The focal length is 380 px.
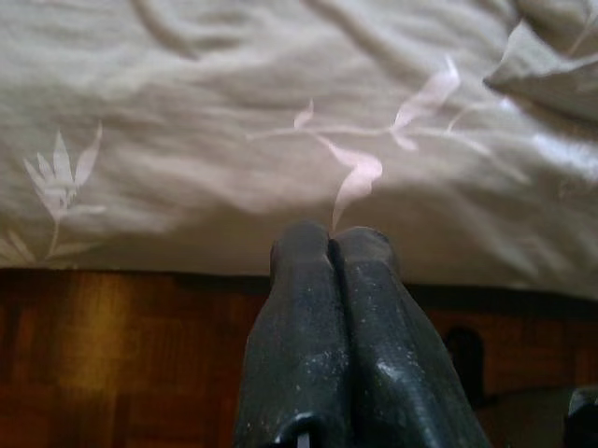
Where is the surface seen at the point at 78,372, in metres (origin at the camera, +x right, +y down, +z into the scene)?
(-0.394, 0.273, 0.671)

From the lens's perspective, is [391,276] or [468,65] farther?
[468,65]

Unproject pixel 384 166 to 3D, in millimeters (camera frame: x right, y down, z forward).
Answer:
(56, -36, 246)

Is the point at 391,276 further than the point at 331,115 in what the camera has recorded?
No

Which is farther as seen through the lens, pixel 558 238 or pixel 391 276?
pixel 558 238

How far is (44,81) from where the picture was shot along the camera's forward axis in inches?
9.65

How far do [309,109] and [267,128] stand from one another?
31 mm

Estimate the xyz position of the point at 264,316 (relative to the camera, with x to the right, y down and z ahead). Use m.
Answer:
(-0.006, 0.017, 0.066)

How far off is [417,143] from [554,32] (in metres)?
0.118

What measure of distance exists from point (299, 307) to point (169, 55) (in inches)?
9.47

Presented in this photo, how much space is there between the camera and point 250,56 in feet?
0.820

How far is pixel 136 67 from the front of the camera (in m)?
0.248

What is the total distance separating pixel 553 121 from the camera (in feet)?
0.819

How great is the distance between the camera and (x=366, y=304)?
0.062 meters

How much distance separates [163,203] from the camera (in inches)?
9.77

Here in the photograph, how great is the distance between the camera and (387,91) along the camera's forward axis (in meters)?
0.250

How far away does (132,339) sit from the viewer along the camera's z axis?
2.189 feet

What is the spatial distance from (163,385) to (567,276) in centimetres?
63.4

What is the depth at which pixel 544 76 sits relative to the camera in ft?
0.791

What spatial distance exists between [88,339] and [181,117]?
1.943ft

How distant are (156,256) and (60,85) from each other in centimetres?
12.9
